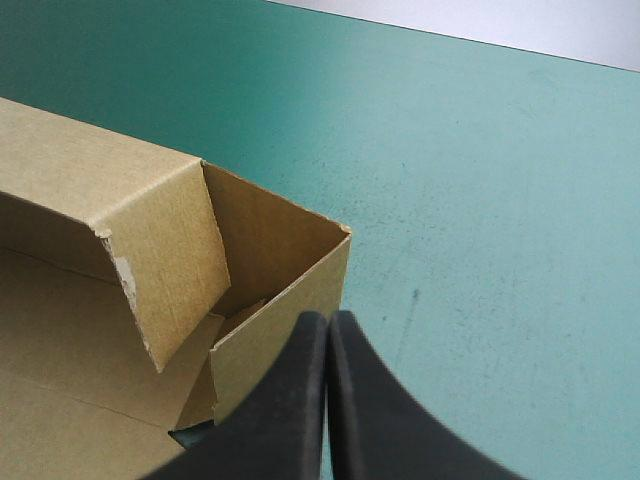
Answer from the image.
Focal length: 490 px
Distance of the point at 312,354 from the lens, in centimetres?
9.6 cm
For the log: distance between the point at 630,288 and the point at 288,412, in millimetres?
477 mm
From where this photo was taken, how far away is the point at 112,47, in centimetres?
61.1 cm
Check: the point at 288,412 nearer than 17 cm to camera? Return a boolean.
true
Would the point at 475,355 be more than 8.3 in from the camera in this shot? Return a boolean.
true
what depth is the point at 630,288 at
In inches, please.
17.9 in
